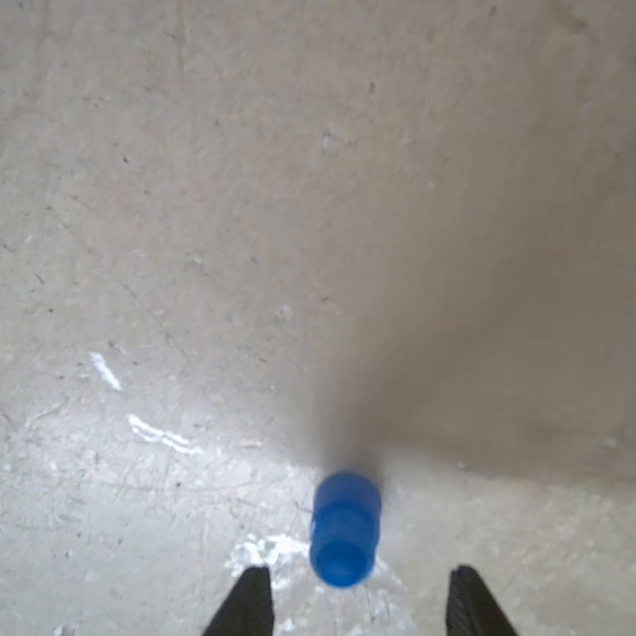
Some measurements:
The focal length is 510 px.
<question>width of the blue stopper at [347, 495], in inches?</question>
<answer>0.6 inches</answer>
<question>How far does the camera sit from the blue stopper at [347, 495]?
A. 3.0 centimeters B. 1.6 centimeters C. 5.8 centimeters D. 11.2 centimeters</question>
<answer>D</answer>
